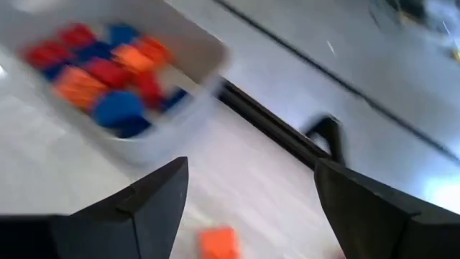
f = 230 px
Imagine looking back at the camera from the far side of the scene. Would the small orange four-stud plastic brick at <218, 238> be on your right or left compared to the blue square block at <123, 33>?
Answer: Left.
If a tool must reach the blue square block at <123, 33> from the side not facing the small orange four-stud plastic brick at <218, 238>, is that right or left, from the camera's view?
Answer: Left.
Want the white bin at <32, 18> closer to the image centre? Push it from which side, right or left?
Answer: Left.
